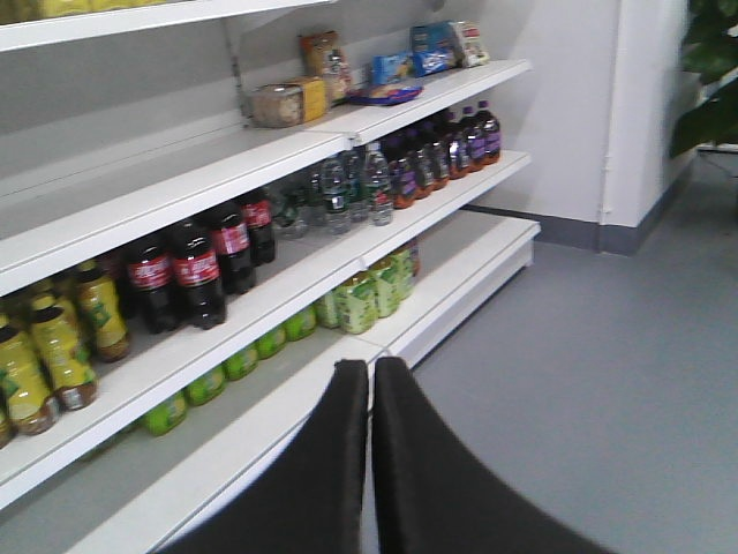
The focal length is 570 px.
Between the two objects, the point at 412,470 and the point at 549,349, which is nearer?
the point at 412,470

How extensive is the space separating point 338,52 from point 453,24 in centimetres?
47.8

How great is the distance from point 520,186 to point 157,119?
1438 mm

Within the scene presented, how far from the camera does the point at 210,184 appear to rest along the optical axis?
1054 mm

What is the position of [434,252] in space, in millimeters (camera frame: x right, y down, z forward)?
(234, -24, 1933)

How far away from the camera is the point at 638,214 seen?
2029mm

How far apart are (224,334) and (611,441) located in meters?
0.90

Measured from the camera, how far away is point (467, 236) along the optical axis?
2015 millimetres

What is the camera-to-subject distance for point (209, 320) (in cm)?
115.2

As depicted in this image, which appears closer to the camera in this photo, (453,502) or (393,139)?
(453,502)

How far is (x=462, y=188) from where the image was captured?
1718 mm

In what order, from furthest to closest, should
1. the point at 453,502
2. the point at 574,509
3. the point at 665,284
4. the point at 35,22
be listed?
the point at 665,284
the point at 574,509
the point at 35,22
the point at 453,502

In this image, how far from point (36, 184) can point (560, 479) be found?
4.010 ft

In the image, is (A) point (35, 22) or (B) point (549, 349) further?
(B) point (549, 349)

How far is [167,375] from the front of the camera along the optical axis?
1.04m

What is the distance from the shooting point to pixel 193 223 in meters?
1.18

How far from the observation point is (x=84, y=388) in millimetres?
974

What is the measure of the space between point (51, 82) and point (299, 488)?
48.29 inches

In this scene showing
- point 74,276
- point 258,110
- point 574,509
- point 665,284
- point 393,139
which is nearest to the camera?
point 74,276

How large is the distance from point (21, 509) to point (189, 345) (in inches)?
17.70

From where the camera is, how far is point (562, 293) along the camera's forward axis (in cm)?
190.4

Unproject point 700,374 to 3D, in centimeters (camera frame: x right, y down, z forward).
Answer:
(86.7, 29.8, 148.7)

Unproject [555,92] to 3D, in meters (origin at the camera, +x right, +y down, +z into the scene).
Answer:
(0.667, -0.584, 2.013)
